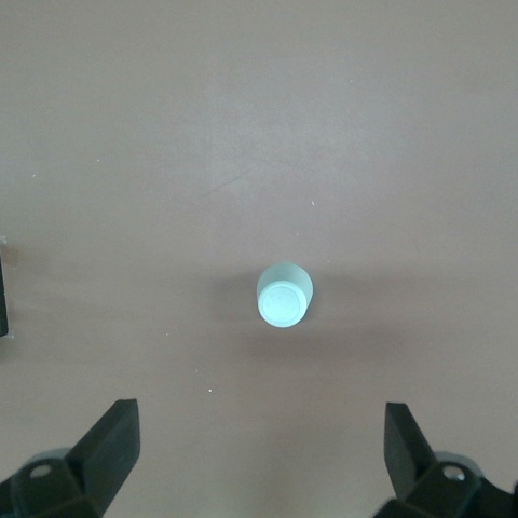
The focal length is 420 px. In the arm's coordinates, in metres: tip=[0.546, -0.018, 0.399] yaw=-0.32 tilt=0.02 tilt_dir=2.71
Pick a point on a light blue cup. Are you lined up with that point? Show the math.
Light blue cup: pixel (285, 285)
Where the gripper would land: (287, 280)
Offset right in the picture ~ -0.002 m
Offset up in the picture ~ -0.005 m
Picture right, in the arm's axes = (cos(yaw), sin(yaw)) = (cos(-0.32), sin(-0.32)) = (0.949, -0.315)
Picture up, in the arm's axes = (-sin(yaw), cos(yaw)) = (0.315, 0.949)
Move = offset right * picture right + offset up * picture up = -0.002 * (0.949, -0.315) + (-0.005) * (0.315, 0.949) = (-0.003, -0.004) m
Goal = tip + move = (0.546, -0.018) + (-0.003, -0.004) = (0.543, -0.022) m
Distance to move = sqrt((-0.003)**2 + (-0.004)**2) = 0.005 m
Lined up (within 0.02 m)? 0.005 < 0.02, so yes
